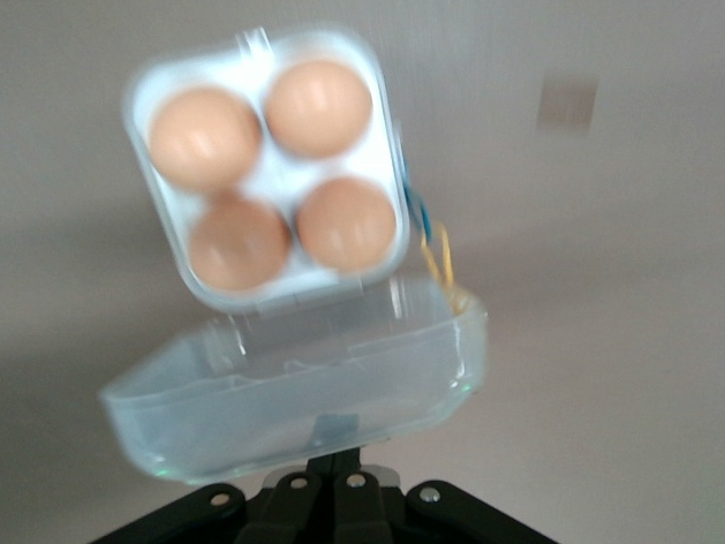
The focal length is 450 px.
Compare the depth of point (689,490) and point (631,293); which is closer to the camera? point (631,293)
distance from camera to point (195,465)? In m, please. 0.131
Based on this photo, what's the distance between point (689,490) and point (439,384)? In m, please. 0.306
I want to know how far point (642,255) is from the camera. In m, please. 0.257
